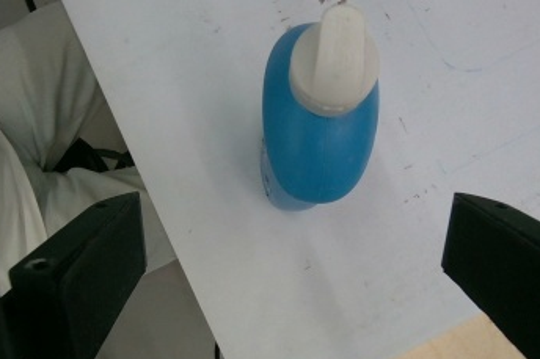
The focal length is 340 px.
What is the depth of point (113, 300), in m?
0.08
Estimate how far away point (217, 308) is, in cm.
30.0
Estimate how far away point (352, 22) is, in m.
0.12
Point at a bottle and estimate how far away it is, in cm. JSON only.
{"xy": [321, 94], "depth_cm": 12.3}
